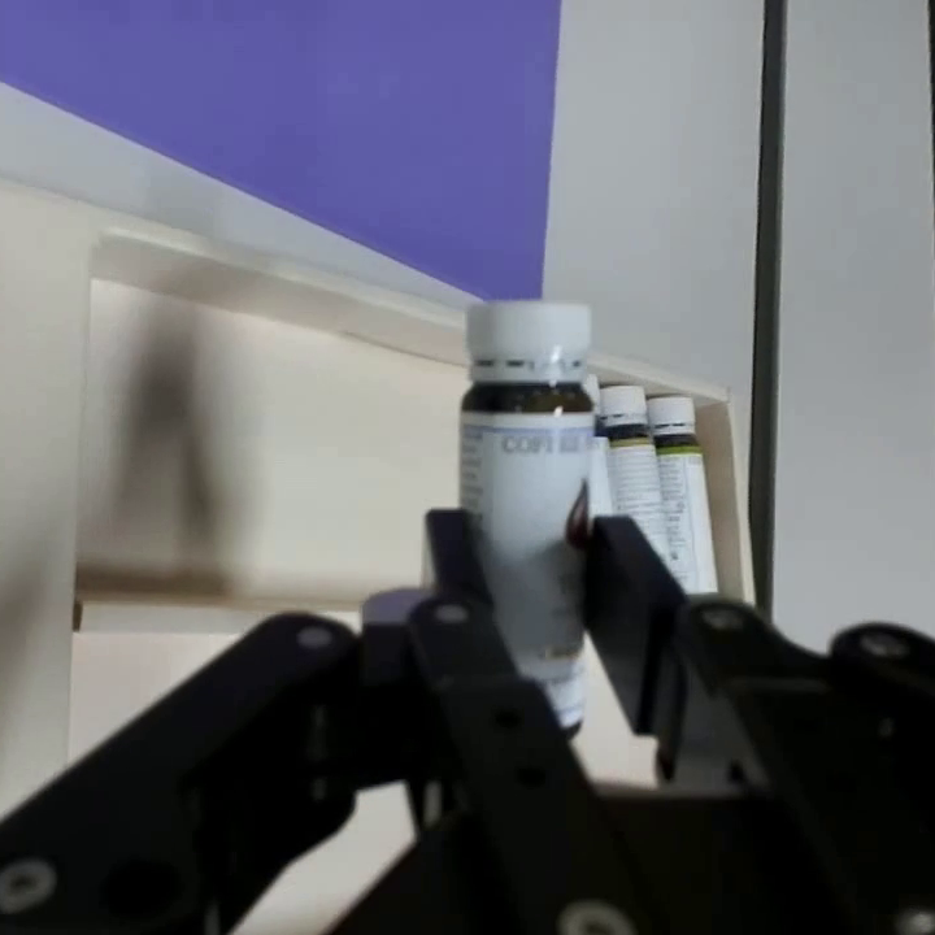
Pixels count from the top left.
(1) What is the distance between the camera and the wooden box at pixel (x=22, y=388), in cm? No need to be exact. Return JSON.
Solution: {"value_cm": 20}
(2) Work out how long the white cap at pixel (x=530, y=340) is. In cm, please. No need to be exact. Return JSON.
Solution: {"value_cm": 2}
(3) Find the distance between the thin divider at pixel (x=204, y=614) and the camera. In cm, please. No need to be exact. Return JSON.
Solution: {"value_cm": 23}
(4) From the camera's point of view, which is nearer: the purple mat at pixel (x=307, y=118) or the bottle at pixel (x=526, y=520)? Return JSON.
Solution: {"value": "bottle"}
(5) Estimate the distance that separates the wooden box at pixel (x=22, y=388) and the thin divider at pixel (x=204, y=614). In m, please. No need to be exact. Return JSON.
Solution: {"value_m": 0.07}
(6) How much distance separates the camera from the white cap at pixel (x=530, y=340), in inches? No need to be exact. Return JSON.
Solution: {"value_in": 6}
